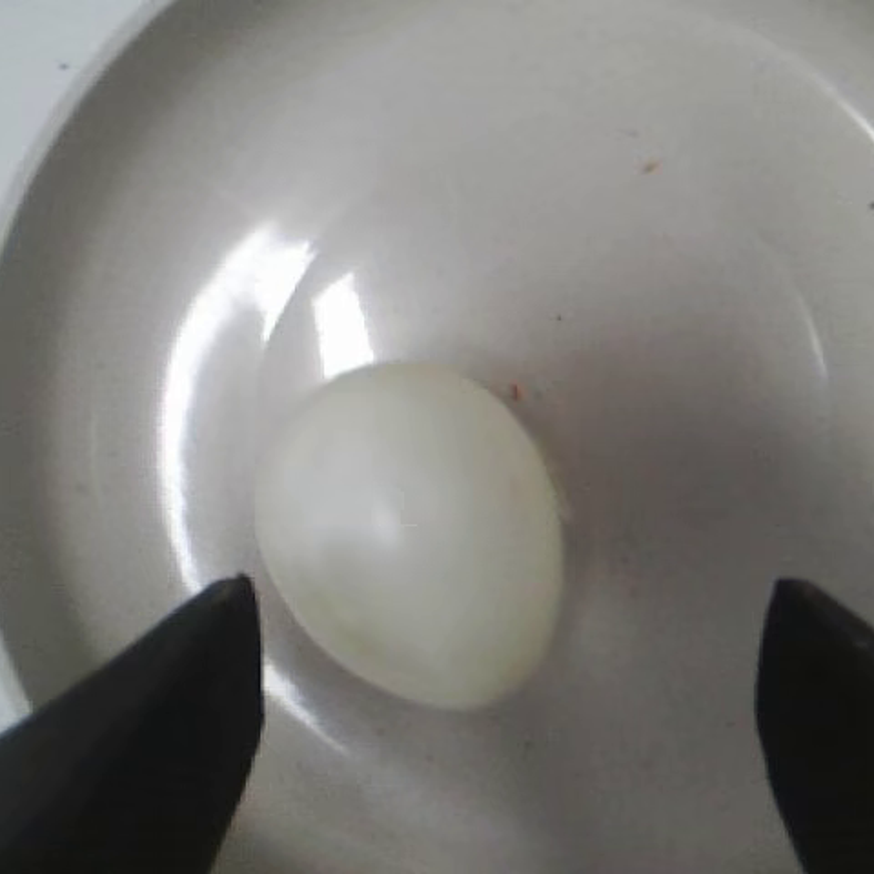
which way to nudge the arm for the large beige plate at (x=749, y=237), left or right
right
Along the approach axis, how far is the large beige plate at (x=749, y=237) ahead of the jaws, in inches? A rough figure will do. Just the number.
3
